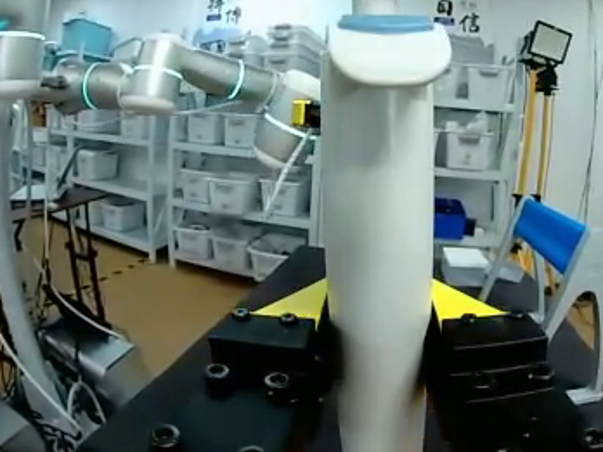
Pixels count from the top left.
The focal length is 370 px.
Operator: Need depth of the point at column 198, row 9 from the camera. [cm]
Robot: 284.6 centimetres
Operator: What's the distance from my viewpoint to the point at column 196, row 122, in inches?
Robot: 99.7 inches
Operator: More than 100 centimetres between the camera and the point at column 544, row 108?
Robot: yes
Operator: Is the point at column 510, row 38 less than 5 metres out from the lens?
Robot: yes
